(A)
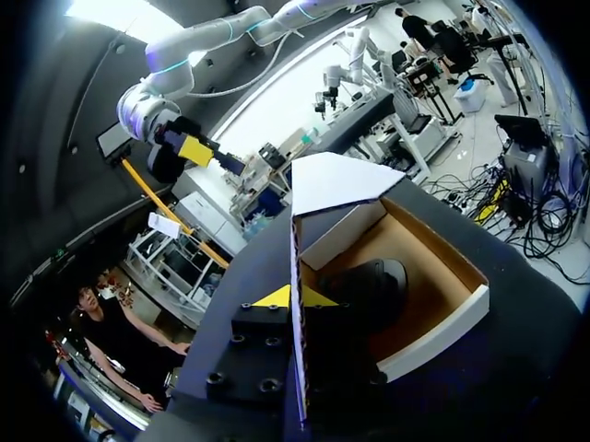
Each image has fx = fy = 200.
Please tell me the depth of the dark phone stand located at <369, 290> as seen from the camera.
0.16 metres
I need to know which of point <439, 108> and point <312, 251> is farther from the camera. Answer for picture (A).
point <439, 108>
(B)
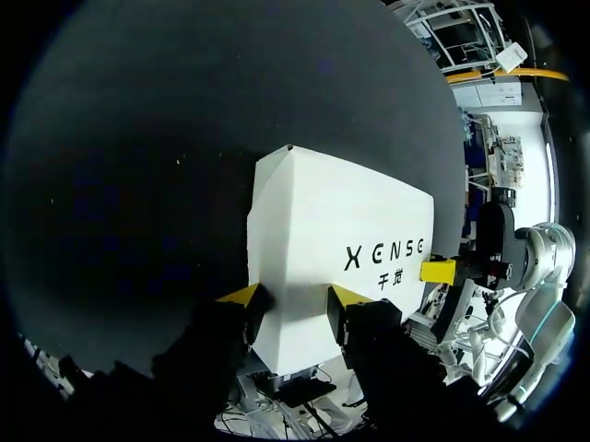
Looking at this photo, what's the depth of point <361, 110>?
0.17 metres
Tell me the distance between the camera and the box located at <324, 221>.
0.10 metres
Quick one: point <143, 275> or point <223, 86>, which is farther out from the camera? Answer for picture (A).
point <223, 86>
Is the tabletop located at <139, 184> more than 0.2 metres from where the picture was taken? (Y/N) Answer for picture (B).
N
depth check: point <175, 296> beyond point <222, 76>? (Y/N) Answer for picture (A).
N
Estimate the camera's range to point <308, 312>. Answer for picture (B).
0.10 metres
